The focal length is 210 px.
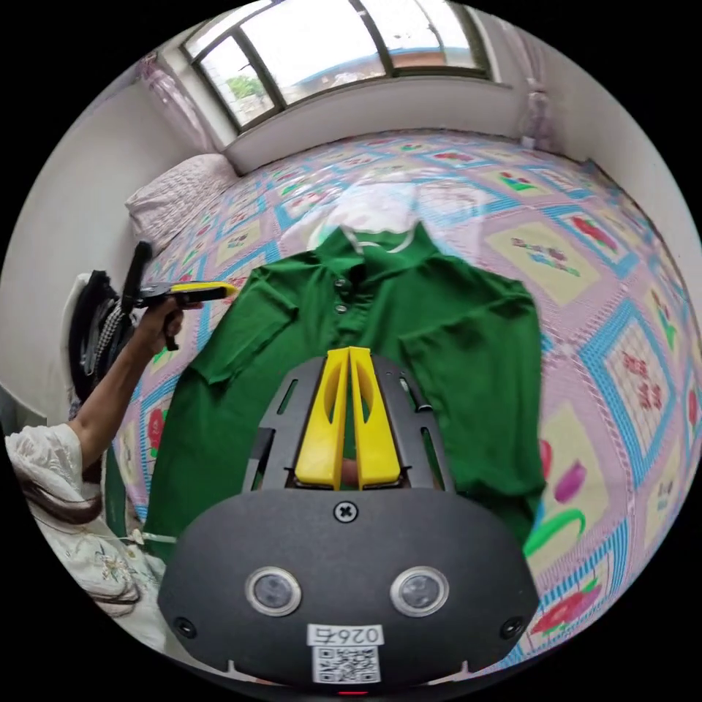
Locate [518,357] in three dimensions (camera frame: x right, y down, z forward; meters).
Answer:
(0.177, 0.001, 0.178)

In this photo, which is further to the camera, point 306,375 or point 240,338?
point 240,338

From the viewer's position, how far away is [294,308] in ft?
0.936

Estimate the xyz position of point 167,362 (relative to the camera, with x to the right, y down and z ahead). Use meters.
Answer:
(-0.438, 0.015, 0.371)

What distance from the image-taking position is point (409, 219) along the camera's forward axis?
0.338 metres

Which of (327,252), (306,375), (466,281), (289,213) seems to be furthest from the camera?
(289,213)

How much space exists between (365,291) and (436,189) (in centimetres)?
37.3

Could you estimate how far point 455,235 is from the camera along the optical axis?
0.951 ft

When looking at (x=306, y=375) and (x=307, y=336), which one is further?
(x=307, y=336)

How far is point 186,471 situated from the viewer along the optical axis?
0.777 ft

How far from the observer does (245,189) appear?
92.1 centimetres

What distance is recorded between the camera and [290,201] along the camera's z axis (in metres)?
0.540

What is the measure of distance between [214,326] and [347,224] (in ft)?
1.117

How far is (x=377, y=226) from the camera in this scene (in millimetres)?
348

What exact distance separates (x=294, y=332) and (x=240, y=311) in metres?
0.127

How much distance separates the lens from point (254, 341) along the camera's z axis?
0.290 metres

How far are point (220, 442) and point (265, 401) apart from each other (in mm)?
97

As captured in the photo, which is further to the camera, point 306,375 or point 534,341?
point 534,341

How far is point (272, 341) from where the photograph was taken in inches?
11.24

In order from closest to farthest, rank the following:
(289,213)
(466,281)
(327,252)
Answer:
(466,281), (327,252), (289,213)

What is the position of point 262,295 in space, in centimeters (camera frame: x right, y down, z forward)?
(-15.2, -10.2, 32.4)

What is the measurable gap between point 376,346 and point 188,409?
0.328m

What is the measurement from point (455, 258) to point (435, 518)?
0.935ft
